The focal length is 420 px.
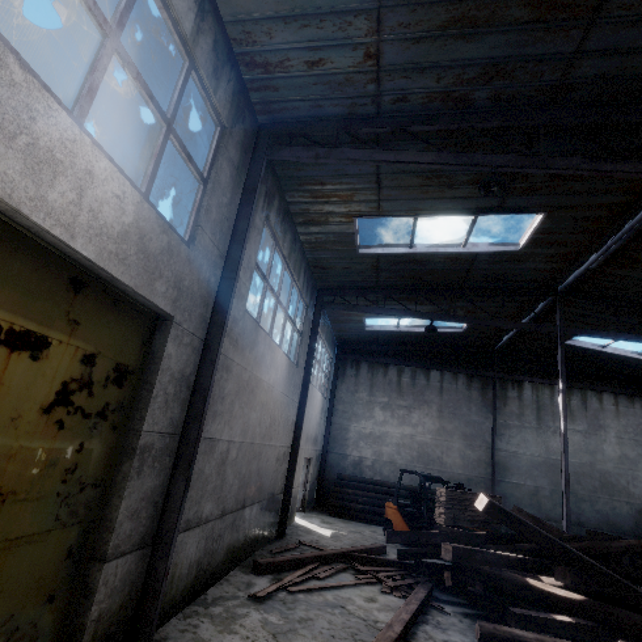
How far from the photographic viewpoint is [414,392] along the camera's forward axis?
70.4 ft

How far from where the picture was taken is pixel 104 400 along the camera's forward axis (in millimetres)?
4483

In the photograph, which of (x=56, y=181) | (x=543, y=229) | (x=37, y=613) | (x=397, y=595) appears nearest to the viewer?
(x=56, y=181)

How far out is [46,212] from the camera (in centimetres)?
317

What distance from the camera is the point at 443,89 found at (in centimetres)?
646

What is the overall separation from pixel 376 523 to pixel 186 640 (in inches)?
519

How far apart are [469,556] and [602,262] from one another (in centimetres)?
878

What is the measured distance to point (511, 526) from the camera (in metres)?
6.89

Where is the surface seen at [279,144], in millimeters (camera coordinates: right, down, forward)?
(-720, -3077, 7134)

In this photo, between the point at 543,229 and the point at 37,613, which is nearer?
the point at 37,613

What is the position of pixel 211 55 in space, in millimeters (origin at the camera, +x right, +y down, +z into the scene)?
(-1445, -3509, 5341)

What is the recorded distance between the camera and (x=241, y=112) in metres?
6.52

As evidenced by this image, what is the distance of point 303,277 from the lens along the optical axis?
1236cm

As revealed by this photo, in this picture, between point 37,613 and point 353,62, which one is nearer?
point 37,613

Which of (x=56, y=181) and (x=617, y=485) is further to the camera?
(x=617, y=485)

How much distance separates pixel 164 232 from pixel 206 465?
155 inches

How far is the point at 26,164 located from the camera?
294cm

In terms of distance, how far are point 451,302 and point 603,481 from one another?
38.4ft

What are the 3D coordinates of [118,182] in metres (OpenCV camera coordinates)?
(-1.93, -1.32, 3.91)

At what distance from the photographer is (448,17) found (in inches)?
211

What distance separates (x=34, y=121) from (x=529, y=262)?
1227 cm

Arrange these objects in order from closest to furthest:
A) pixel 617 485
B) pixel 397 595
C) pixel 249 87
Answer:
pixel 249 87, pixel 397 595, pixel 617 485

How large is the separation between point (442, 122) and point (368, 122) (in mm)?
1228
